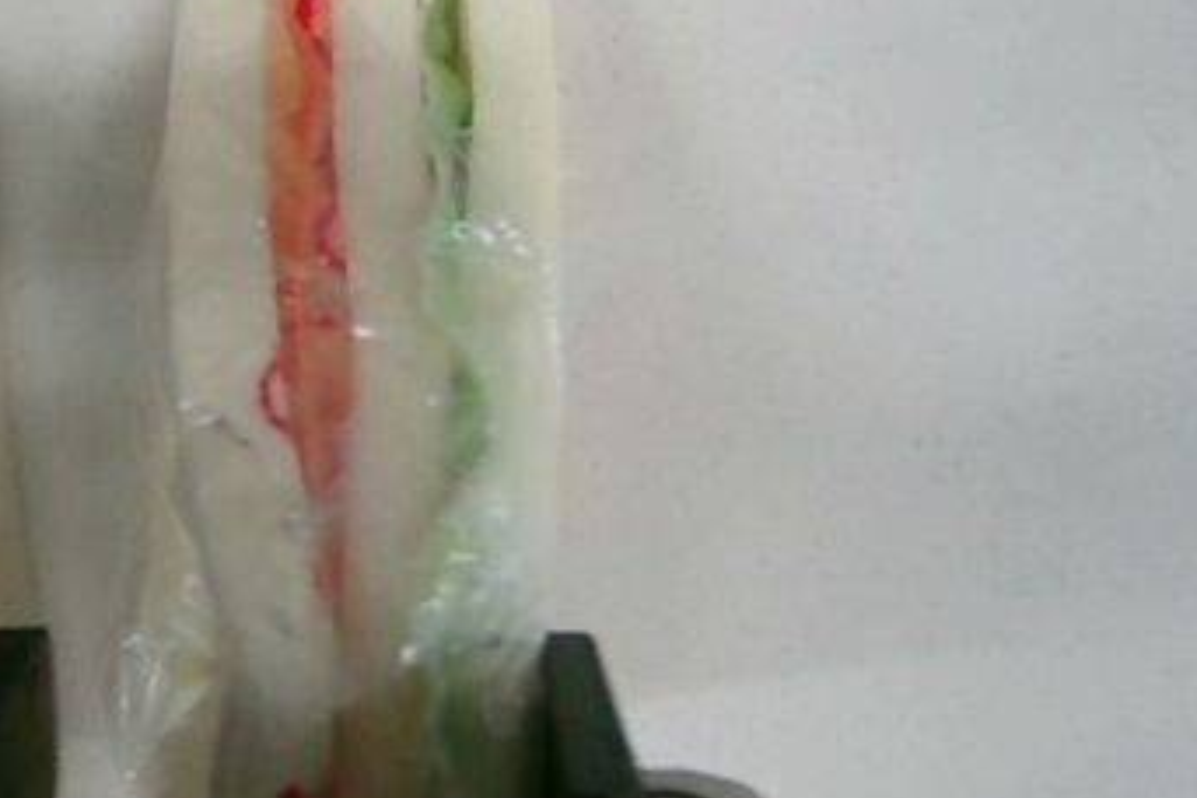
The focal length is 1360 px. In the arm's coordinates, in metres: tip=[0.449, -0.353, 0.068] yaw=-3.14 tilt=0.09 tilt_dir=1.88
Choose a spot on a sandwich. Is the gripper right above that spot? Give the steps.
Sandwich: pixel (355, 484)
Going straight down, the gripper lands at: (297, 690)
Gap right in the image ≈ 0.008 m
Gap up in the image ≈ 0.034 m
Image right, in the arm's axes = (cos(yaw), sin(yaw)) = (cos(-3.14), sin(-3.14)) = (-1.000, -0.002)
Image up, in the arm's axes = (-sin(yaw), cos(yaw)) = (0.002, -1.000)
Move = gap right × image right + gap up × image up = 0.008 × (-1.000, -0.002) + 0.034 × (0.002, -1.000) = (-0.008, -0.034) m
Target = tip + move = (0.449, -0.353) + (-0.008, -0.034) = (0.441, -0.387) m
Length of the move = √((-0.008)² + (-0.034)²) = 0.035 m
Lined up (within 0.02 m)? 0.035 ≥ 0.02, so no
